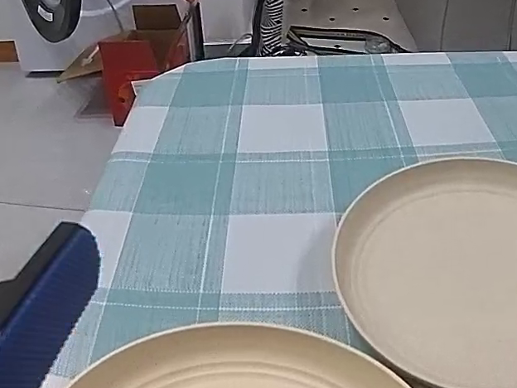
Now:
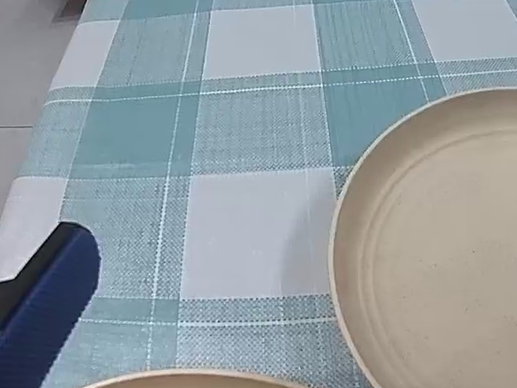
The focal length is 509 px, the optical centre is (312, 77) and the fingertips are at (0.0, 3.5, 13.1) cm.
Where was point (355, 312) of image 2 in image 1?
[350, 297]
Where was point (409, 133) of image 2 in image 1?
[391, 186]
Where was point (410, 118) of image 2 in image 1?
[392, 175]
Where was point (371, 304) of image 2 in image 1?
[361, 295]
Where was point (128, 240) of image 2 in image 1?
[181, 254]
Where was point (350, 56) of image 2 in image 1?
[350, 140]
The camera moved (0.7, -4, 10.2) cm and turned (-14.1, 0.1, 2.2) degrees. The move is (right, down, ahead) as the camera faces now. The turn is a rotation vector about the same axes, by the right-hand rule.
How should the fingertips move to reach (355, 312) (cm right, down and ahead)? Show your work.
Same point in image 1: (350, 297)
Lens distortion: large, but it has little effect on this depth
With the camera's turn undone = (350, 297) rotated by (14.1, -0.1, -2.2) degrees = (352, 159)
Shift in y = 159 − 312 = -153 px
Pixels from centre = 159 − 77 = 82 px
Depth = (focal length × move down − pixels from centre × move ahead) / shift = (509 × (-4) − 82 × 10.2) / (-153) = (-2036 − 836.4) / (-153) = -2872.4 / (-153) = 18.8 cm
Right of the camera ≈ 1.7 cm
Down from the camera ≈ 9.4 cm
Offset = (right, down, depth) − fingertips = (1.7, 9.4, 18.8) − (0.0, 3.5, 13.1) = (1.7, 5.9, 5.7) cm
Between the fingers? no
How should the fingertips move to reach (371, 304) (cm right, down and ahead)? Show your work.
Same point in image 1: (361, 295)
Lens distortion: large, but it has little effect on this depth
With the camera's turn undone = (361, 295) rotated by (14.1, -0.1, -2.2) degrees = (362, 157)
Shift in y = 157 − 304 = -147 px
Pixels from centre = 157 − 77 = 80 px
Depth = (focal length × move down − pixels from centre × move ahead) / shift = (509 × (-4) − 80 × 10.2) / (-147) = (-2036 − 816) / (-147) = -2852 / (-147) = 19.4 cm
Right of the camera ≈ 2.5 cm
Down from the camera ≈ 9.4 cm
Offset = (right, down, depth) − fingertips = (2.5, 9.4, 19.4) − (0.0, 3.5, 13.1) = (2.5, 5.9, 6.3) cm
Between the fingers? no
